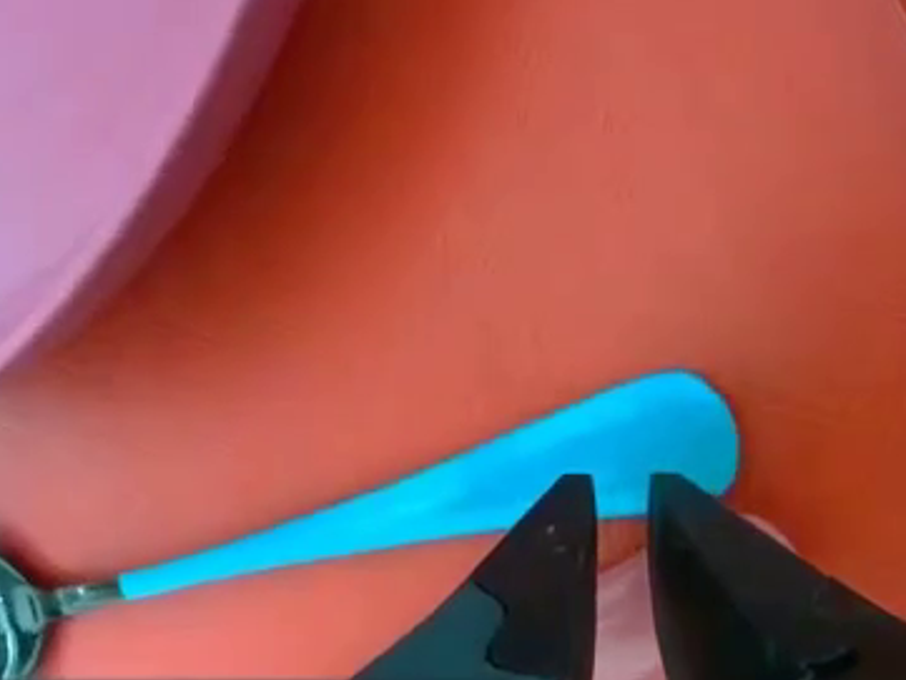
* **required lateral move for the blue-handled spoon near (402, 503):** left
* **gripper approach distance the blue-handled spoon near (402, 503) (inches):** 0.9
